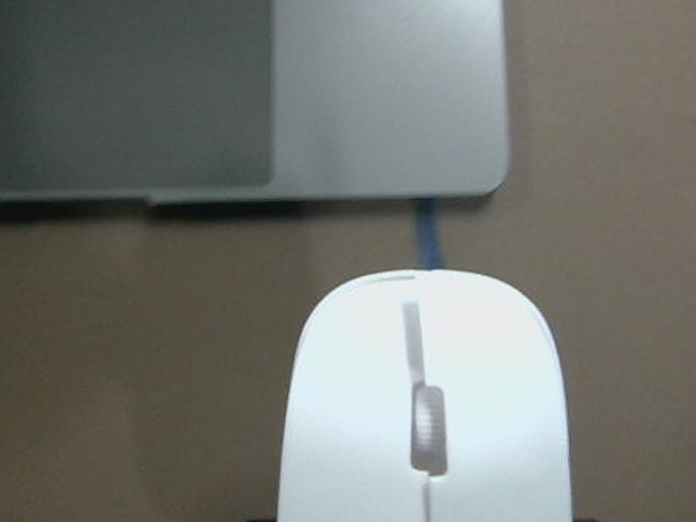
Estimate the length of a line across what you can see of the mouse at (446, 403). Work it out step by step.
True size ≈ 5.5 cm
Edge pixels: (287, 403), (565, 403)
Size in pixels = 565 - 287 = 278 px
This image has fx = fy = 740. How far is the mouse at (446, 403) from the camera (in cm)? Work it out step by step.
Distance from the camera = focal length · true size / size in pixels = 740 · 5.5 / 278 = 14.6 cm
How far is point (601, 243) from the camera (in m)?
0.272
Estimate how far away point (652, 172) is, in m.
0.278
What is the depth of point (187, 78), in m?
0.266
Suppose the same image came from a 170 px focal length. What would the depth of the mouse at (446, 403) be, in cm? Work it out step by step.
Distance from the camera = focal length · true size / size in pixels = 170 · 5.5 / 278 = 3.4 cm
